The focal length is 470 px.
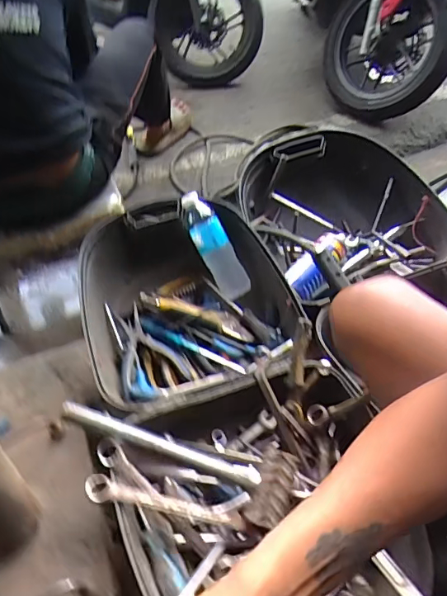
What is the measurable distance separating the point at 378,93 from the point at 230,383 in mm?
1858

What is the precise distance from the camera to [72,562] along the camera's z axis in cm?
62.6

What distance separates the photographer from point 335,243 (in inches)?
38.23

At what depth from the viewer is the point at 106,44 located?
132.1 cm

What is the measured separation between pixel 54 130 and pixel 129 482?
67.3 centimetres

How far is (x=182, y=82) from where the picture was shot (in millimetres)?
2174

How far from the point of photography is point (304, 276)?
3.018 feet

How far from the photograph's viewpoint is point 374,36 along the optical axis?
2249 mm

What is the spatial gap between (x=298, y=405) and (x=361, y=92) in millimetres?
1893

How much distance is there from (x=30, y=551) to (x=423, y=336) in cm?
58.4

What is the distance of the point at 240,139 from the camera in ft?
6.429

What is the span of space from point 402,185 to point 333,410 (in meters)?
0.654

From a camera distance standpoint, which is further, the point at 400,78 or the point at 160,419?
the point at 400,78

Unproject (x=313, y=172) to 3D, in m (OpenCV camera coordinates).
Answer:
(0.215, -0.300, 1.129)

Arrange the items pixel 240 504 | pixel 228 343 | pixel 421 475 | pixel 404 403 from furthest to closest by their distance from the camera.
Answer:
pixel 228 343 → pixel 240 504 → pixel 404 403 → pixel 421 475

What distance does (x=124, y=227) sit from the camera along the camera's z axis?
902 millimetres

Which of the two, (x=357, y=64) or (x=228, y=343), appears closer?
(x=228, y=343)

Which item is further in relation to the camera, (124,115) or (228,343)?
(124,115)

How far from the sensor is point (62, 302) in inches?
58.34

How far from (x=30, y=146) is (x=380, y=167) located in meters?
0.787

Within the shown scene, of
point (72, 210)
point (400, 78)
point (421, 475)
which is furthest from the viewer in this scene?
point (400, 78)

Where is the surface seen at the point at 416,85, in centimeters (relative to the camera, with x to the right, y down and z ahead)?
(83.9, -92.5, 206.2)

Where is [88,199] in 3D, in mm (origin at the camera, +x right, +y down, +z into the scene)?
(-306, -224, 1074)
